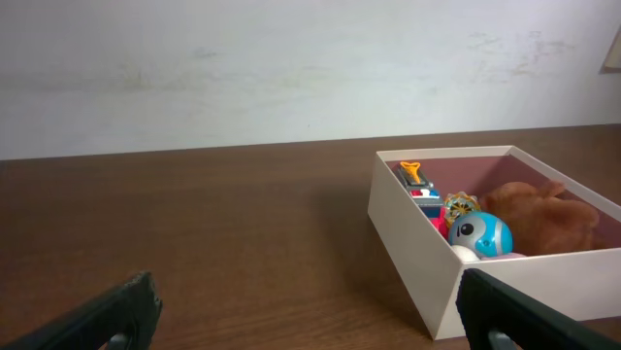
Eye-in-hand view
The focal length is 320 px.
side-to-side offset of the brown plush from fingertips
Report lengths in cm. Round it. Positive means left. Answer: -23
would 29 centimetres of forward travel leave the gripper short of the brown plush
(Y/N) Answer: N
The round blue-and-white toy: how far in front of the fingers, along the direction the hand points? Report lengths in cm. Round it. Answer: 17
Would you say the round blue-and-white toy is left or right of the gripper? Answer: right
